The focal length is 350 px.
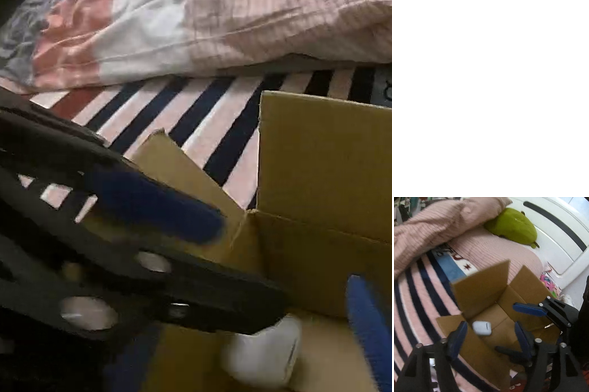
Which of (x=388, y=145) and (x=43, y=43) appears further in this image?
(x=43, y=43)

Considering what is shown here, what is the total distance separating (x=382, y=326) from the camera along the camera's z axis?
0.077 m

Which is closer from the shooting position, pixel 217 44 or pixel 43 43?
pixel 217 44

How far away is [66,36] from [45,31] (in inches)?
2.24

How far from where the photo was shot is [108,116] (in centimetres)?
48.1

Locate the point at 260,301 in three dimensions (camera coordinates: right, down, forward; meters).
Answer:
(0.018, 0.030, 0.094)

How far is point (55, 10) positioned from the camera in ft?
1.758

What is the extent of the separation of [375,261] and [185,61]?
38.7 cm

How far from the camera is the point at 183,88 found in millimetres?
500

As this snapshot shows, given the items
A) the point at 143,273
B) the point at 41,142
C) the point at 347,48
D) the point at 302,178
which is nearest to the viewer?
the point at 143,273

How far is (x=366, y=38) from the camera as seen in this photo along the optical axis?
14.91 inches

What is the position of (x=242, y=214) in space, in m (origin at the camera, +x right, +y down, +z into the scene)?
(0.026, 0.010, 0.194)

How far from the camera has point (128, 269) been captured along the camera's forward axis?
69 mm

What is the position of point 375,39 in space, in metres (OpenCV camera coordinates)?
(0.226, -0.205, 0.376)

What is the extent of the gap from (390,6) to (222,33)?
222mm

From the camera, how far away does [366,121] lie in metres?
0.140

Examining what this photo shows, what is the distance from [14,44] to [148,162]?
0.637 meters

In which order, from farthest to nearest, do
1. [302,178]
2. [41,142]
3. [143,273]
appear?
[302,178] → [41,142] → [143,273]

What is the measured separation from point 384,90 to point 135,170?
42.9 centimetres

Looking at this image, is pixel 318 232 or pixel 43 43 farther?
pixel 43 43

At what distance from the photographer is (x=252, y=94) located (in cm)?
46.2

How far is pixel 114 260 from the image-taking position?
0.067 metres

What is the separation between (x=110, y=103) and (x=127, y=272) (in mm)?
479
